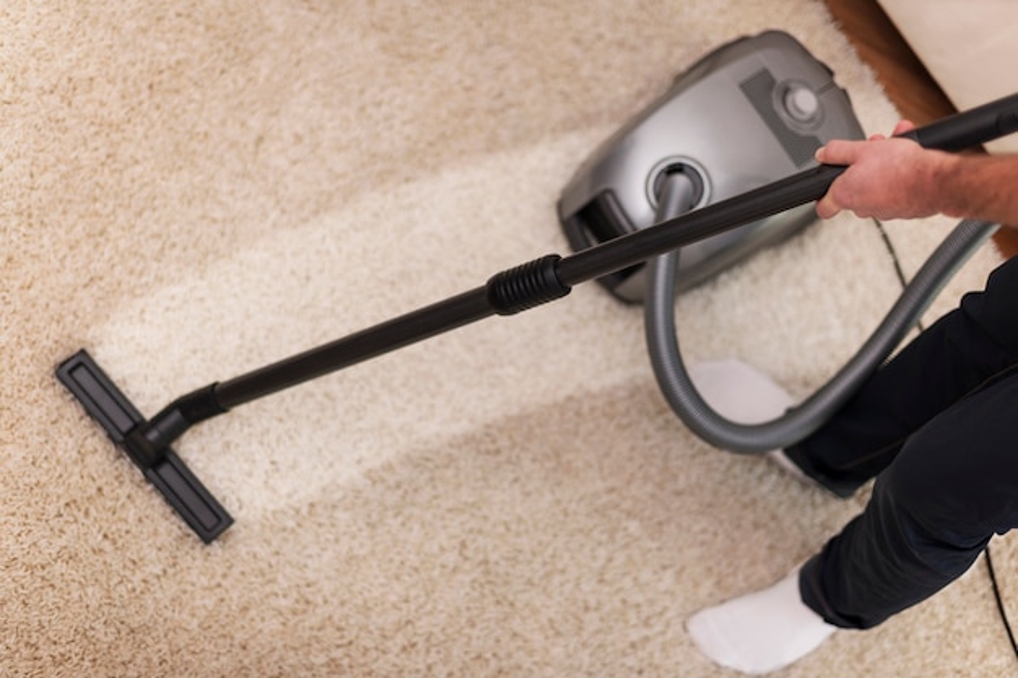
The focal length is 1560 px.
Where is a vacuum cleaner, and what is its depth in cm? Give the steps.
Position in the image: (711, 155)
Edge pixels: (574, 249), (828, 70)
Size in pixels = √((828 − 574)² + (249 − 70)²) = 311 px
Actual size ≈ 38.6 cm
Depth = focal length × actual size / size in pixels = 1560 × 38.6 / 311 = 193.6 cm
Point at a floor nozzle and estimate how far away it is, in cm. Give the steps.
Position in the image: (143, 446)
Edge pixels: (67, 360), (220, 534)
Size in pixels = √((220 − 67)² + (534 − 360)²) = 232 px
Actual size ≈ 27.3 cm
Depth = focal length × actual size / size in pixels = 1560 × 27.3 / 232 = 183.6 cm
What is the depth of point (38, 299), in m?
1.856
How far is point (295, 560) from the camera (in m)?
1.873
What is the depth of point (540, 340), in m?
2.016
